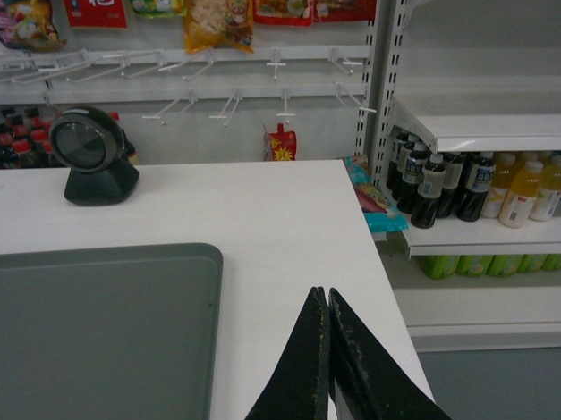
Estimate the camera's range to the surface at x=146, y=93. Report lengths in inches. 39.4 inches.
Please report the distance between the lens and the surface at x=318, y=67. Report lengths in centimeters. 98.8 centimeters.
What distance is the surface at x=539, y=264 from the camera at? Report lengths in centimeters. 114.5 centimeters.
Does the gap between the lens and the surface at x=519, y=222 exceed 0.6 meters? Yes.
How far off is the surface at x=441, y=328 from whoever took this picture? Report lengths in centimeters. 100.9 centimeters.
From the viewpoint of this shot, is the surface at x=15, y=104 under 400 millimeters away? No.
